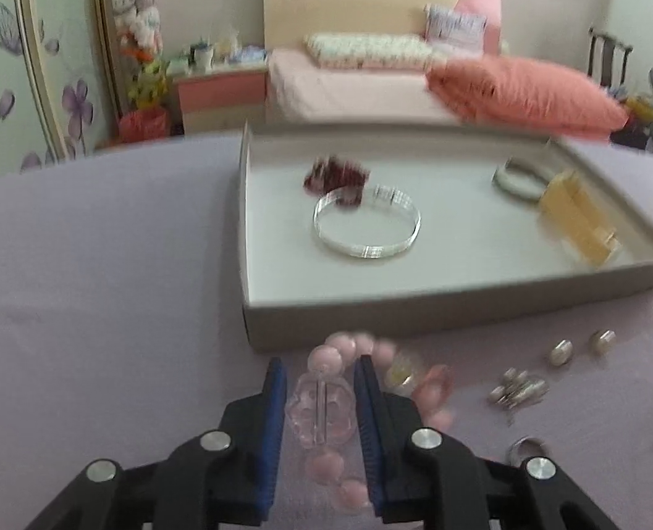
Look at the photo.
**So how far away from us is the spot at pixel (x=411, y=177) in this picture?
A: 184 mm B: 311 mm**
B: 311 mm

**Give an estimate of the distance between the spot at pixel (x=411, y=177) and the spot at pixel (x=424, y=230).
A: 72 mm B: 39 mm**
A: 72 mm

**How far is the spot at pixel (x=165, y=50) away from the spot at pixel (x=36, y=506)?
A: 3907 mm B: 712 mm C: 2215 mm D: 1256 mm**
C: 2215 mm

**How far does the spot at pixel (x=424, y=230) lie from the point of view of this shot?
A: 260 mm B: 32 mm C: 129 mm D: 64 mm**
A: 260 mm

**Is the spot at pixel (x=165, y=50) nearer to the point the photo was taken from than the spot at pixel (x=36, y=506)?
A: No B: Yes**
A: No

**Let me know the depth of the spot at pixel (x=399, y=73).
A: 1622 mm B: 3471 mm C: 758 mm**
A: 1622 mm

**Estimate depth: the spot at pixel (x=283, y=253).
A: 1077 mm B: 234 mm C: 502 mm D: 2309 mm**
B: 234 mm

